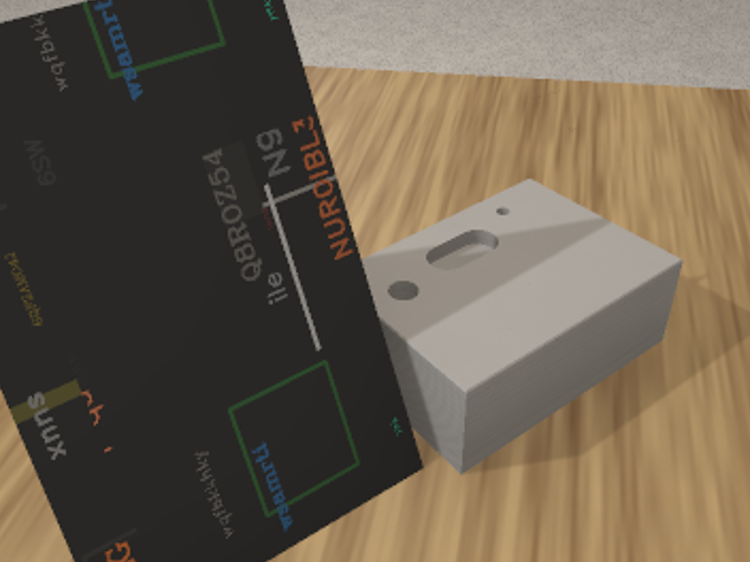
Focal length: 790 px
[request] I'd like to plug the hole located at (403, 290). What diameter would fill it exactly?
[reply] 1.0 centimetres
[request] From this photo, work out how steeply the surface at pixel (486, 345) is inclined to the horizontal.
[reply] 0 deg
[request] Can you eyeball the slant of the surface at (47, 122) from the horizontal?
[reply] 65 deg
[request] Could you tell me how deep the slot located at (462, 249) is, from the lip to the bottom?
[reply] 0.6 centimetres
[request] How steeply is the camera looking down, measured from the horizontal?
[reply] 39 deg
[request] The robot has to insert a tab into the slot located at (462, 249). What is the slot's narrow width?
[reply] 1.3 centimetres
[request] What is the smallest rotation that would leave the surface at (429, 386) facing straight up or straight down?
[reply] 90 deg
